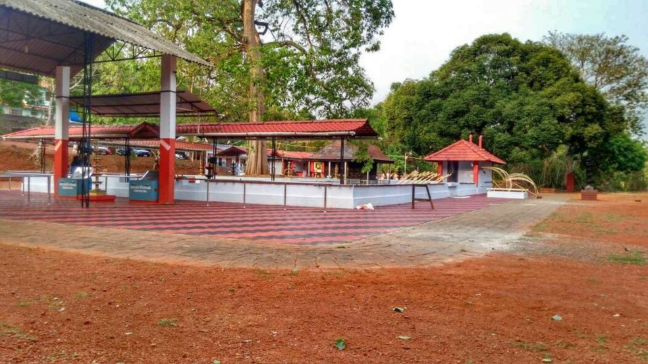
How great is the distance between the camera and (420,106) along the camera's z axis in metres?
36.1

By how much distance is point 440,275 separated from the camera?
5730 millimetres

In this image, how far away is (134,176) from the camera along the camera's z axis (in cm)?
2048

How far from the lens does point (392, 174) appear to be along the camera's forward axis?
32344 millimetres

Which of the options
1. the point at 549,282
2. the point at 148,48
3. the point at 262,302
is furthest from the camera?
the point at 148,48

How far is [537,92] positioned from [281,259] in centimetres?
3322

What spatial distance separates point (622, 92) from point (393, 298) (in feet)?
137

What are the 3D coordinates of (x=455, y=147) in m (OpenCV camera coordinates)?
(8.77, -2.32, 30.55)

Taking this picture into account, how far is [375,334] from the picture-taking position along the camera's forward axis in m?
3.64

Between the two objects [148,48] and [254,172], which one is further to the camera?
[254,172]

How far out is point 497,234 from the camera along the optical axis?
9664mm

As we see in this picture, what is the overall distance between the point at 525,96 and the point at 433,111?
6.63 meters

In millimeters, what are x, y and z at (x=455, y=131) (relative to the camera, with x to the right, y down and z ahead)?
(9900, -3773, 34312)

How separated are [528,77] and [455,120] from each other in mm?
6693

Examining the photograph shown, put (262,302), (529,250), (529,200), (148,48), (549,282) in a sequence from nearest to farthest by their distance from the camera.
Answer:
(262,302) < (549,282) < (529,250) < (148,48) < (529,200)

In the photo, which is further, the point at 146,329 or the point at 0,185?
the point at 0,185

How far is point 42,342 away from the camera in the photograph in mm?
3232

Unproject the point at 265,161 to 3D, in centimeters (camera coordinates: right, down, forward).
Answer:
(-283, -100, 2217)

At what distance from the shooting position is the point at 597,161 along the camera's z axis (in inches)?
1454

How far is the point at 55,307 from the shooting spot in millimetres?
3994

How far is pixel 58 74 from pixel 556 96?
102 ft

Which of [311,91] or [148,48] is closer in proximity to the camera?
[148,48]

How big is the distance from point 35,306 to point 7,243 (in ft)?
12.4
